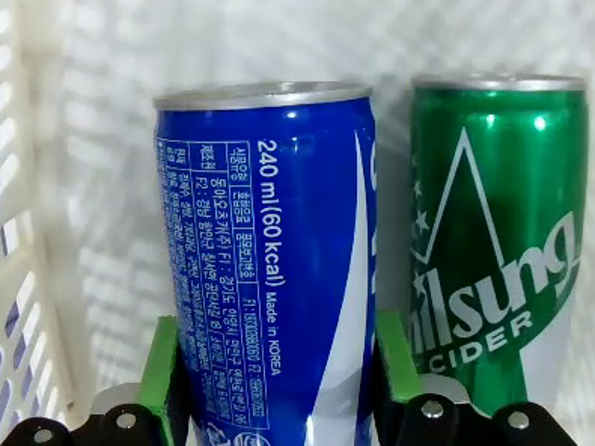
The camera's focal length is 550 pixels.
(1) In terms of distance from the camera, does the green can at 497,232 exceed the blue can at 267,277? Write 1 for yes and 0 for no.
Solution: 1
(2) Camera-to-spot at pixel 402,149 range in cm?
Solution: 17.4 centimetres
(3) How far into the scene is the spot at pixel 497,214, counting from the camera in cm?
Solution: 13.4 centimetres
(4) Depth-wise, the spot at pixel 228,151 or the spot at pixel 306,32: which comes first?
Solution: the spot at pixel 228,151
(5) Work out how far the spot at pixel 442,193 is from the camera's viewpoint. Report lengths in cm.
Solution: 14.2 centimetres
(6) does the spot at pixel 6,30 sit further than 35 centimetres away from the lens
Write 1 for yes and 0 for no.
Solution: 0
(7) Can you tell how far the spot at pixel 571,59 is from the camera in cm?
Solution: 16.8 centimetres
